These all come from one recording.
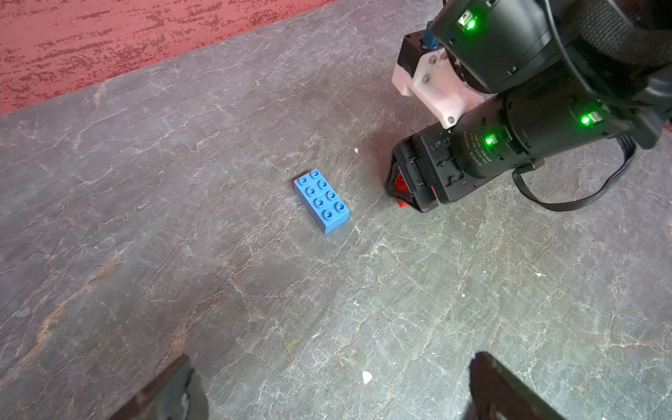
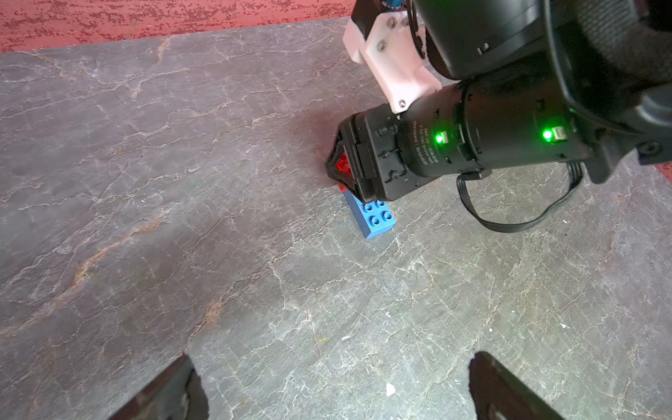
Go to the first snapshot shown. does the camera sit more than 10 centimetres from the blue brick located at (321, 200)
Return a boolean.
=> True
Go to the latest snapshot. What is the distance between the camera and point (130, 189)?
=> Roughly 27.3 centimetres.
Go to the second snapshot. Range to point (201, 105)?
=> I'd estimate 33.4 centimetres.
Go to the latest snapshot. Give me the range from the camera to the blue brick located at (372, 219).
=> 29.3 centimetres.
